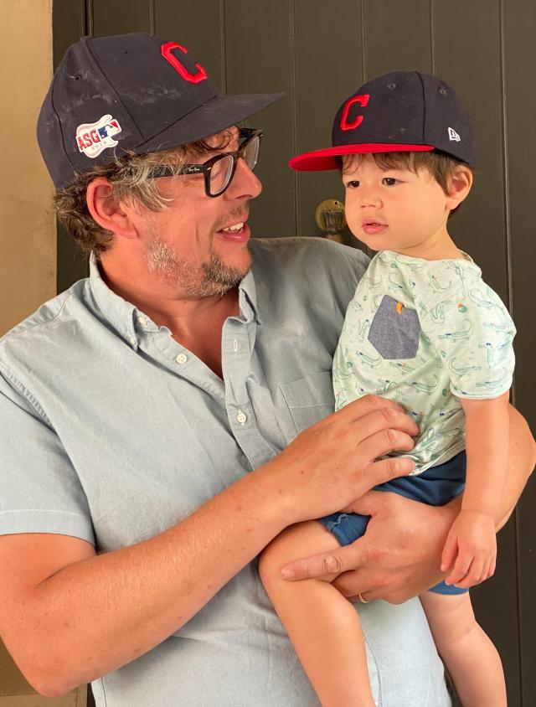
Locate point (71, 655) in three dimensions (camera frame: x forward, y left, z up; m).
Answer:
(1.19, 0.26, -0.40)

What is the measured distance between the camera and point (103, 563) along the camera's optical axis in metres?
1.20

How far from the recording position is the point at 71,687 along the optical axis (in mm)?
1244

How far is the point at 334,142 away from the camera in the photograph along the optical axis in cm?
129

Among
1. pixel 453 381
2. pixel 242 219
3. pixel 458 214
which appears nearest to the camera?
pixel 453 381

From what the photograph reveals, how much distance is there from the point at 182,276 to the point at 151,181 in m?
0.16

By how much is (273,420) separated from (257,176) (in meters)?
0.86

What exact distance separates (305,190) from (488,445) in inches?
40.7

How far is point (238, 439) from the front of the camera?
4.39 feet

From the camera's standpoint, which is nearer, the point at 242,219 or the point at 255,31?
the point at 242,219

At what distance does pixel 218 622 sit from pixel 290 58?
1.31 m

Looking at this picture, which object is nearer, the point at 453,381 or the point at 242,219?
the point at 453,381

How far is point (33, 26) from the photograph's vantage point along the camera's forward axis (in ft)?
6.67

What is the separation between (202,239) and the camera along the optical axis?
4.67ft

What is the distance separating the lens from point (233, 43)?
2.05 m

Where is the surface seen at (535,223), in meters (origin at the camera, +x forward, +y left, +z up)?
(1.99, -0.59, 0.29)

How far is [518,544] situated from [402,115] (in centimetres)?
116

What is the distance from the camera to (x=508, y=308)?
1.99m

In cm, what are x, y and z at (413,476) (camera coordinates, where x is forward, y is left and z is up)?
(127, -21, -17)

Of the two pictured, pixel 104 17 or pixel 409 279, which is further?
pixel 104 17

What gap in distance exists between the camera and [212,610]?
126cm

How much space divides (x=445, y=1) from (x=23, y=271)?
1126 mm

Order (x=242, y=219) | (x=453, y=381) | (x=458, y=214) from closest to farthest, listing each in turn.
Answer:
(x=453, y=381), (x=242, y=219), (x=458, y=214)
